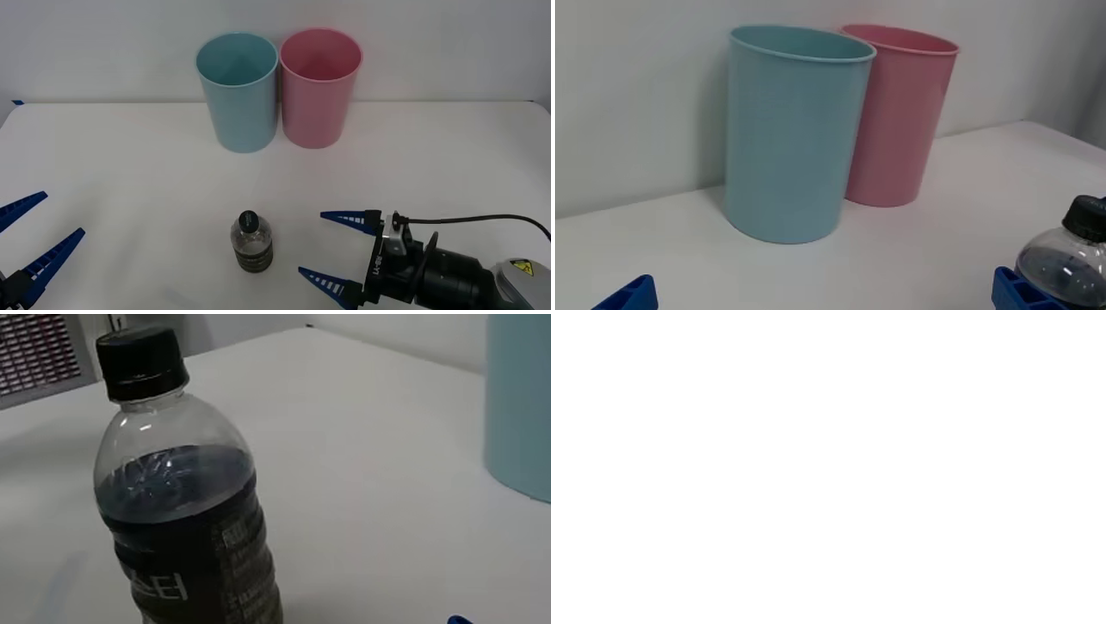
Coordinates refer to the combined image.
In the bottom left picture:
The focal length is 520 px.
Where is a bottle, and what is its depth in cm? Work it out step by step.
Location: (192, 547)
Endpoints: (112, 534), (260, 505)
Apparent size = √((260 − 112)² + (534 − 505)²) = 151 px
Physical size ≈ 6.3 cm
Depth = focal length × physical size / apparent size = 520 × 6.3 / 151 = 21.7 cm
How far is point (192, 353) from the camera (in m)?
1.768
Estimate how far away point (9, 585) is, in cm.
38.6
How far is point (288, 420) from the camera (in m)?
0.571
